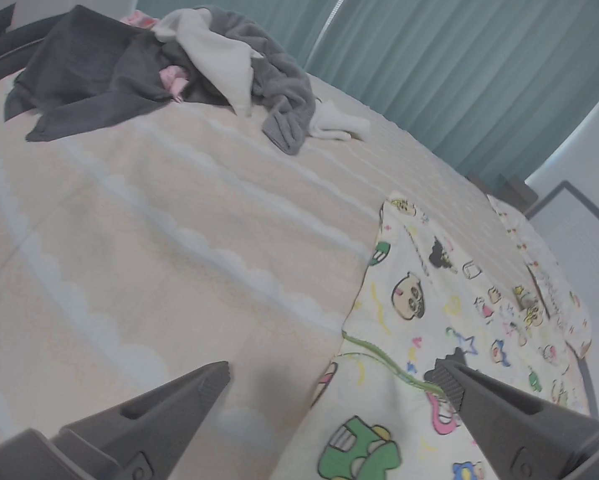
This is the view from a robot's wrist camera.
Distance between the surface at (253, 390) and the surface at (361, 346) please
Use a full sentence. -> In the real scene, the surface at (253, 390) and the surface at (361, 346) are separated by 0.072m, point to point.
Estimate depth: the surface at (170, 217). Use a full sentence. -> Relative to the camera, the surface at (170, 217) sits at a depth of 0.143m.
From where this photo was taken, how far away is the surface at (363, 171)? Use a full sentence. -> The surface at (363, 171) sits 0.327m from the camera.
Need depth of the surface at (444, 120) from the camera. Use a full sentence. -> Looking through the camera, the surface at (444, 120) is about 1.058m away.
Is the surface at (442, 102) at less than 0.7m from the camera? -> No.
